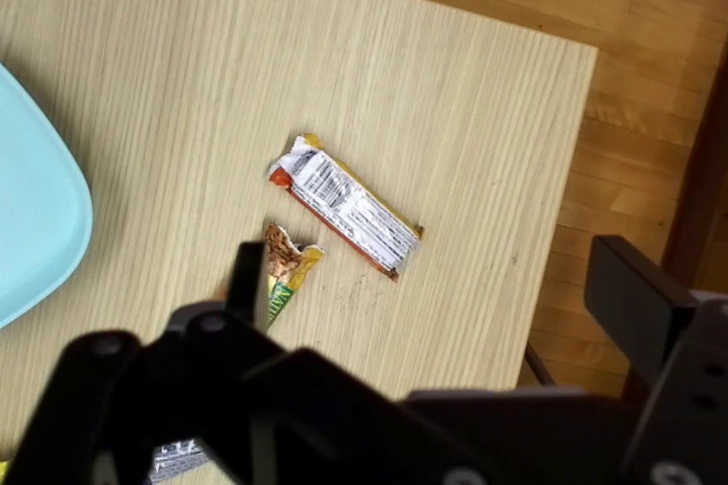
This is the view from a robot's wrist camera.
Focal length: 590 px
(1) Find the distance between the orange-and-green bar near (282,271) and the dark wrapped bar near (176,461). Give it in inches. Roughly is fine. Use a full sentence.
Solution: The estimated distance from the dark wrapped bar near (176,461) to the orange-and-green bar near (282,271) is 6 inches.
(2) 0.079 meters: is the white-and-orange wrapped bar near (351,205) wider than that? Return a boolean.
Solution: False
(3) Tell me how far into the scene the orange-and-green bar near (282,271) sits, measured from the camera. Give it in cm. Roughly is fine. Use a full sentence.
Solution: Relative to the camera, the orange-and-green bar near (282,271) sits at a depth of 41 centimeters.
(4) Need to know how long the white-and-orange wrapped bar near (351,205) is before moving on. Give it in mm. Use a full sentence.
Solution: The overall length of the white-and-orange wrapped bar near (351,205) works out to 116 millimeters.
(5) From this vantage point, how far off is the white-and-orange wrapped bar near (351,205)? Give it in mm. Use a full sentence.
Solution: The camera sees the white-and-orange wrapped bar near (351,205) at a depth of 417 millimeters.
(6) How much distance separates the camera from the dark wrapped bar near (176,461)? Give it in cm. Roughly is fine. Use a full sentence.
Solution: Relative to the camera, the dark wrapped bar near (176,461) sits at a depth of 43 centimeters.
